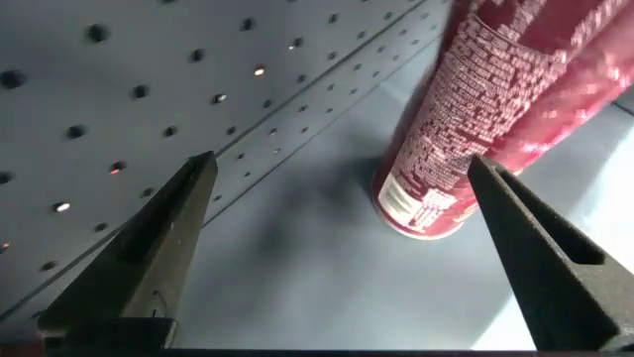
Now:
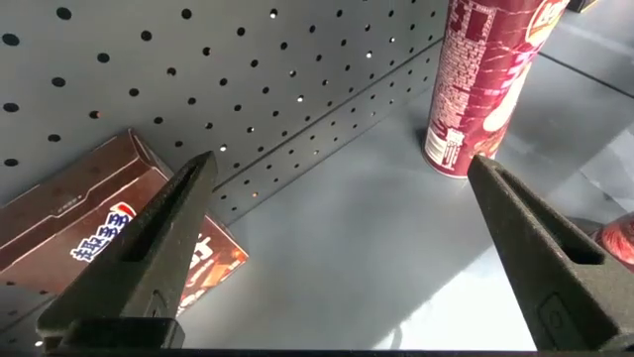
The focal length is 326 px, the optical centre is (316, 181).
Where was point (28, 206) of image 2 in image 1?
out of view
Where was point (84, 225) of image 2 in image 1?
out of view
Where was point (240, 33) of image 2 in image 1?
out of view
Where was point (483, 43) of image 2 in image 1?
[565, 58]
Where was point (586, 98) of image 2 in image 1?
hidden
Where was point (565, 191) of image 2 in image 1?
hidden
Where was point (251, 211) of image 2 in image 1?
hidden
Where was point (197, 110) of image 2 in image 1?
out of view
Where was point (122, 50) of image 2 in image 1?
out of view
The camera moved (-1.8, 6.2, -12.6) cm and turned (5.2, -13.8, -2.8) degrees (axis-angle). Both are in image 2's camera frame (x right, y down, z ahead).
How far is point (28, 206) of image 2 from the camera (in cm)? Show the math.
In image 1: out of view, so can't triangulate
Estimated depth ≈ 18.1 cm
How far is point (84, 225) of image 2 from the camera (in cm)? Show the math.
In image 1: out of view, so can't triangulate
Estimated depth ≈ 17.2 cm
